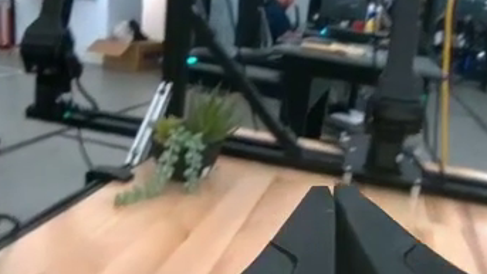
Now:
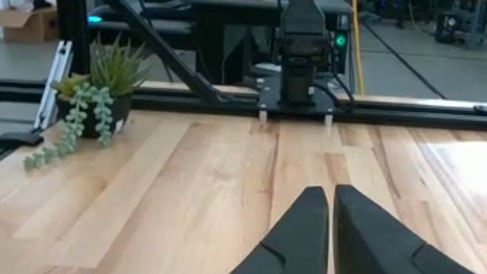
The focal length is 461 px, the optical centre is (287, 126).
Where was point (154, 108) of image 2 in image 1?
[239, 156]
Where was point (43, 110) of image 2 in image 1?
[136, 146]
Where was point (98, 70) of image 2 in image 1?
[194, 114]
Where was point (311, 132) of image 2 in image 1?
[396, 202]
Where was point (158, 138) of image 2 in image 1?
[241, 189]
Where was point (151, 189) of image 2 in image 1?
[232, 244]
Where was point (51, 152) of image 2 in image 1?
[140, 191]
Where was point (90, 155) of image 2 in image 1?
[175, 199]
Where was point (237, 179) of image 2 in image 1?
hidden
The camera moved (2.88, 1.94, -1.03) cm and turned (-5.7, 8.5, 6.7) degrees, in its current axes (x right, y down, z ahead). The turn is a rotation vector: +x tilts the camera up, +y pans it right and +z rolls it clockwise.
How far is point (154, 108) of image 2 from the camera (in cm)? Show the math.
Match in image 1: (239, 156)
Lens distortion: small
Without the rotation = (239, 156) rotated by (5.7, -8.5, -6.7) degrees = (170, 120)
Parallax in x = 170 - 154 = 16 px
Pixels from centre = 170 - 287 = -117 px
Depth = (focal length * move right - pixels from centre * move ahead) / parallax = (461 * 2.88 - (-117) * (-1.03)) / 16 = (1327.68 - 120.51) / 16 = 1207.17 / 16 = 75.4 cm
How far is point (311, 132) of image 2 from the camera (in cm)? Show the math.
Match in image 1: (396, 202)
Lens distortion: small
Without the rotation = (396, 202) rotated by (5.7, -8.5, -6.7) degrees = (330, 145)
Parallax in x = 330 - 311 = 19 px
Pixels from centre = 330 - 287 = 43 px
Depth = (focal length * move right - pixels from centre * move ahead) / parallax = (461 * 2.88 - 43 * (-1.03)) / 19 = (1327.68 - (-44.29)) / 19 = 1371.97 / 19 = 72.2 cm
